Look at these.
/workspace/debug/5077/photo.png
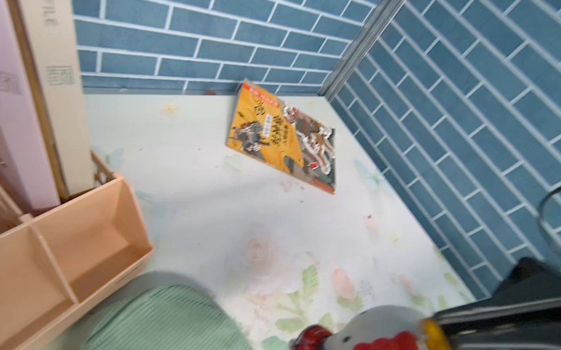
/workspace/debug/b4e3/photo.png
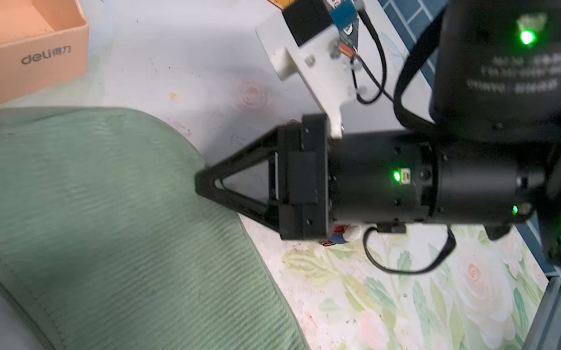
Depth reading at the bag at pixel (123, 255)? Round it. ~18 centimetres
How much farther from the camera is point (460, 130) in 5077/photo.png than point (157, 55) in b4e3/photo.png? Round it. 37 centimetres
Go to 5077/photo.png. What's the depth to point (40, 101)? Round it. ~17 centimetres
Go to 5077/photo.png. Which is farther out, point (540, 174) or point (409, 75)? point (409, 75)
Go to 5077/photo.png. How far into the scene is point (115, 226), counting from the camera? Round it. ~32 centimetres
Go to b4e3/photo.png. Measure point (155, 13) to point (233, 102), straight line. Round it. ~11 centimetres
